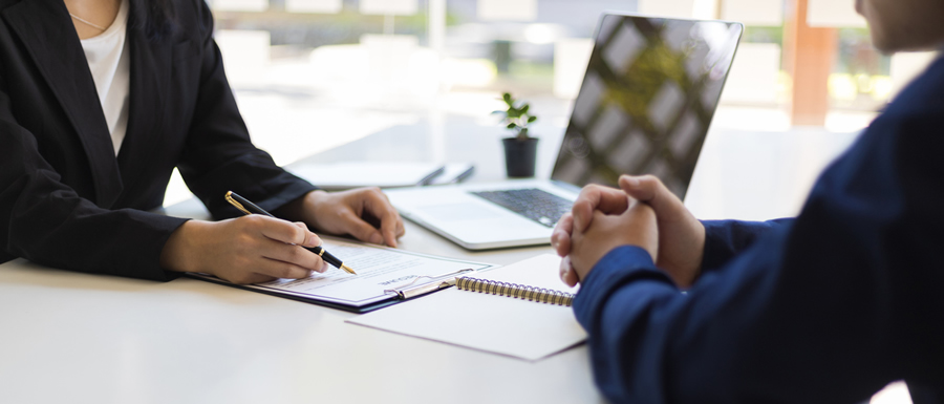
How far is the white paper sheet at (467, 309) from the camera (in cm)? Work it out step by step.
Edge pixels: (348, 320), (560, 261)
Physical size ≈ 22.5 cm
Size in the image = √((560 - 348)² + (320 - 261)²) = 220 px
Focal length ≈ 740 px
Distance = focal length · physical size / size in the image = 740 · 22.5 / 220 = 75.7 cm
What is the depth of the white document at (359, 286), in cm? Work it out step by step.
Edge pixels: (187, 275), (492, 265)
Physical size ≈ 38.3 cm
Size in the image = √((492 - 187)² + (275 - 265)²) = 305 px
Distance = focal length · physical size / size in the image = 740 · 38.3 / 305 = 92.9 cm
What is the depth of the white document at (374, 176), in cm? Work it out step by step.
Edge pixels: (292, 173), (441, 166)
Physical size ≈ 34.0 cm
Size in the image = √((441 - 292)² + (173 - 166)²) = 149 px
Distance = focal length · physical size / size in the image = 740 · 34.0 / 149 = 168.9 cm
